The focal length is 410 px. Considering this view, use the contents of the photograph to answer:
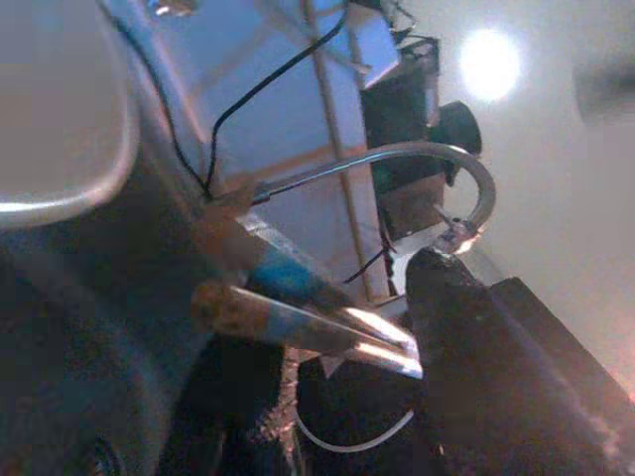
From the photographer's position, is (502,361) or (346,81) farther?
(346,81)

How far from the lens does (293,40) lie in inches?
15.99

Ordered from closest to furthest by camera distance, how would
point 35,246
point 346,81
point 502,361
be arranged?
point 502,361
point 35,246
point 346,81

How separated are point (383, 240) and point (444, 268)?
0.582m

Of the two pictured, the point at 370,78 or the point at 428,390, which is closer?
the point at 428,390

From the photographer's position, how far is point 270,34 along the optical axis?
39.8cm

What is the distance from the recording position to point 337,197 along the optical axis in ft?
1.888

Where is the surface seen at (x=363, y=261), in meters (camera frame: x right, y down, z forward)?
(0.071, 0.037, 0.676)

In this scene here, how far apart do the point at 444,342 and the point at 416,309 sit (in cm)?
1.1

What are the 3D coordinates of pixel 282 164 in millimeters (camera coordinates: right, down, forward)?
(-49, -95, 505)

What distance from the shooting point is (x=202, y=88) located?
16.48 inches

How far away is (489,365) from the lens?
6.4 centimetres

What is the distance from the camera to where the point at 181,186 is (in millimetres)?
400

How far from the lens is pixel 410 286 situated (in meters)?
0.088

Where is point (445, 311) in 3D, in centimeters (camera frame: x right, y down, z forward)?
(2.3, 1.4, 7.5)

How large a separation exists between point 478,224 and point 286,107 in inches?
9.65

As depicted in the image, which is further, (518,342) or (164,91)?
(164,91)

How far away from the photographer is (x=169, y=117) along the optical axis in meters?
0.403

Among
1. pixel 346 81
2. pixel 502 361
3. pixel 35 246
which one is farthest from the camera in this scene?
pixel 346 81

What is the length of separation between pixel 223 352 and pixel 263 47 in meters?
0.401

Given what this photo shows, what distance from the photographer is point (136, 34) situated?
0.371m

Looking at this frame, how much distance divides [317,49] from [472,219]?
9.34 inches

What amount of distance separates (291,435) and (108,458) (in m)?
0.451
